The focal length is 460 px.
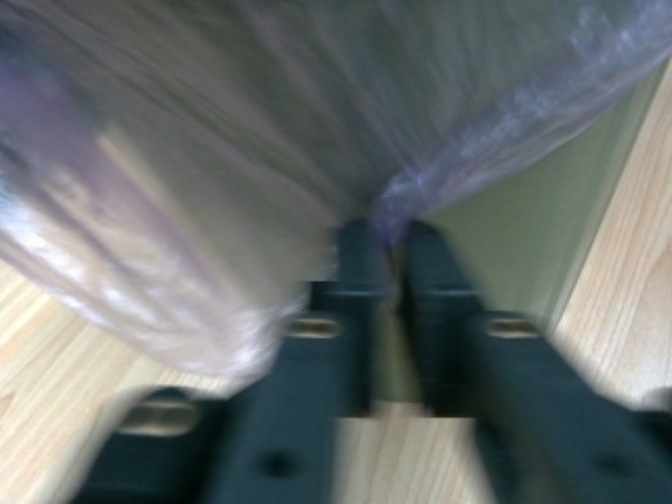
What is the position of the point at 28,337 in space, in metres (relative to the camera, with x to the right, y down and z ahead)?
(-0.194, 0.054, 0.291)

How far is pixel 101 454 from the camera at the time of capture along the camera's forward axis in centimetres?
5.7

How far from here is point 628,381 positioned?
18.7 cm

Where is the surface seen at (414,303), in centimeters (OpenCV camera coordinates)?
(1.4, 0.9, 8.3)

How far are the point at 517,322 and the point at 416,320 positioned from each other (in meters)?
0.02

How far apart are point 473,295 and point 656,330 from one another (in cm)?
16.9

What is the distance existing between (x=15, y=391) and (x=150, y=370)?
8.4cm

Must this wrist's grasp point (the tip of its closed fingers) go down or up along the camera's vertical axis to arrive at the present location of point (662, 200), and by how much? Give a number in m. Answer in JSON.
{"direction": "up", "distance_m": 0.030}

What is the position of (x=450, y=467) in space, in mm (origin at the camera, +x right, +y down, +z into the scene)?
(46, 87, 183)

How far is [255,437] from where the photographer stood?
56 millimetres

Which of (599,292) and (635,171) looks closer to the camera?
(599,292)

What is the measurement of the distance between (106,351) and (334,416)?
25.1 centimetres

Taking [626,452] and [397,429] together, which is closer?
[626,452]

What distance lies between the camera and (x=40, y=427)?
0.799 ft

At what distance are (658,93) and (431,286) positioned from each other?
0.32m

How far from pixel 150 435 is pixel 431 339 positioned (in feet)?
0.15

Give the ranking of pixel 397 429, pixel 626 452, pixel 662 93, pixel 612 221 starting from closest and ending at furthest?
pixel 626 452
pixel 397 429
pixel 612 221
pixel 662 93

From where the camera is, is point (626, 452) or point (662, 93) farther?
point (662, 93)

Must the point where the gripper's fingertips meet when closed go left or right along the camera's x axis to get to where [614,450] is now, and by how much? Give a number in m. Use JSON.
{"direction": "right", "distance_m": 0.020}

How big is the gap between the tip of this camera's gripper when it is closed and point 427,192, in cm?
2.7

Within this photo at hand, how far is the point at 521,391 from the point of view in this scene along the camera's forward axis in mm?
60

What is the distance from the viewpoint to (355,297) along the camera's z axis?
0.277 ft

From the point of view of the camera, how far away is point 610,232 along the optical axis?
238mm

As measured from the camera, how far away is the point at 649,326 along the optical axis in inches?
7.89

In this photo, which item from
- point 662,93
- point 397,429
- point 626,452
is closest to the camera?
point 626,452

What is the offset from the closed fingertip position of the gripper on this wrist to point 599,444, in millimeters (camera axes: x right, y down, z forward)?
(19, 21, -58)

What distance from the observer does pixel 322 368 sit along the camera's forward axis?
0.07m
